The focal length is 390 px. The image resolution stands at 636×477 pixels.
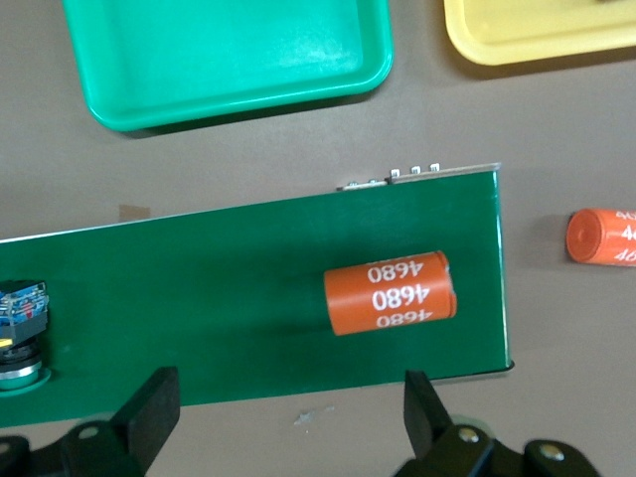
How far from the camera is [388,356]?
0.290 m

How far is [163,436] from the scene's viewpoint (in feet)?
0.442

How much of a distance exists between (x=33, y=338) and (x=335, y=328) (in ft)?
0.742

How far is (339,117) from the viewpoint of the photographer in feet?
1.090

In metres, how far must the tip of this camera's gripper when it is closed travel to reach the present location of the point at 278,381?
0.140

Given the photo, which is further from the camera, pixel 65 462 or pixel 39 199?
pixel 39 199

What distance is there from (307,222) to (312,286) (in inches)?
1.89

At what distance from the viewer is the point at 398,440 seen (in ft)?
1.240

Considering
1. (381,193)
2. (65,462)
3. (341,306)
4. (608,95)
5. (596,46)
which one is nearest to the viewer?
(65,462)

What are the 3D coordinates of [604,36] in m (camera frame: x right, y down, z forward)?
(0.219, -0.157, 0.294)

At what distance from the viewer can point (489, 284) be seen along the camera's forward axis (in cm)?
28.4

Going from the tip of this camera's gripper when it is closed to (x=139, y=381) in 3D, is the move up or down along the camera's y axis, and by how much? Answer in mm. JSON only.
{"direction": "down", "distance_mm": 50}

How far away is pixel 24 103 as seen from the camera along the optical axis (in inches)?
13.36

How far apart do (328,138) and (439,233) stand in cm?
12.9

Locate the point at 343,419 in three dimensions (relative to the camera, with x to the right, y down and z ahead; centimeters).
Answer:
(2.2, 17.7, 37.7)

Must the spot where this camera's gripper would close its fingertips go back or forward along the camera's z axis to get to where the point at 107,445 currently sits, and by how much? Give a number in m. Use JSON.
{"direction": "back", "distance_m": 0.062}

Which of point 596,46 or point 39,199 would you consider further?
point 39,199

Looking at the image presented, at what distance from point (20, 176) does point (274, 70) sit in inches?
9.95

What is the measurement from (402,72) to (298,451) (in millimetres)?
371

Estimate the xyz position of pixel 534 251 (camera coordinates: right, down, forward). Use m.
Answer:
(0.193, 0.010, 0.345)

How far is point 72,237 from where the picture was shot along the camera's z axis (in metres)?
0.284

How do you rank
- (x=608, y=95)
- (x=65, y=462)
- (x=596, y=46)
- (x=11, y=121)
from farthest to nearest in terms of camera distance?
(x=11, y=121) → (x=608, y=95) → (x=596, y=46) → (x=65, y=462)

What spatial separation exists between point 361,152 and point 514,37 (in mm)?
156

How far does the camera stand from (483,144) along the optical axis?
1.088ft

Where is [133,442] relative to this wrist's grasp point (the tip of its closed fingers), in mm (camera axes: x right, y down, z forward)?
(-45, 1, -50)

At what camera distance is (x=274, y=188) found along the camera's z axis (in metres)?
0.344
